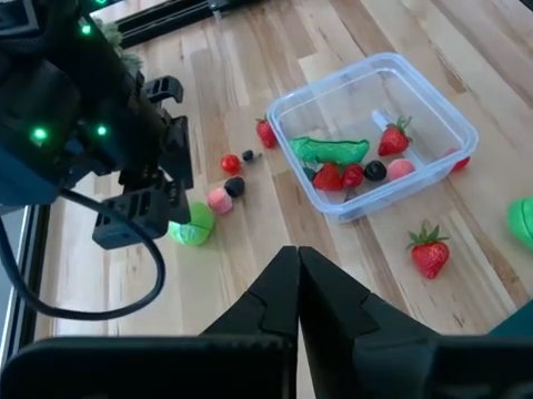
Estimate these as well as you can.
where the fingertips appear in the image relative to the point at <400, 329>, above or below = above
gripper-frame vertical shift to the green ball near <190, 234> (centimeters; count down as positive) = +11.6
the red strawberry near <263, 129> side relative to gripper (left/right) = left
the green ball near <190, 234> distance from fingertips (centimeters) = 31.3
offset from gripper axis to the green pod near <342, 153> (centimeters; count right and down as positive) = +7.1, +3.2
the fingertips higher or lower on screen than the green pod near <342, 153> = lower
